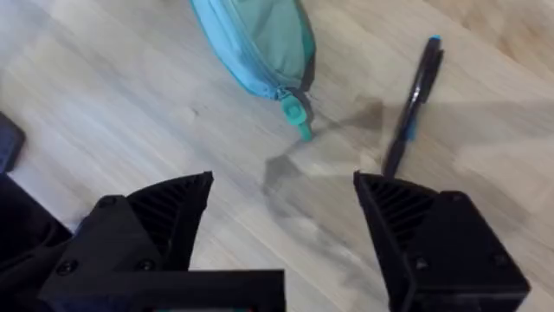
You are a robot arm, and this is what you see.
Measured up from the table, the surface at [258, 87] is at 0.061 meters.
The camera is 0.314 meters above the table.
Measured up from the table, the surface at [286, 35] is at 0.050 meters.
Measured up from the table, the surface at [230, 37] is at 0.088 meters.
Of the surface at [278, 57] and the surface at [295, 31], the surface at [278, 57] is higher.
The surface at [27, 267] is 0.091 meters above the table.
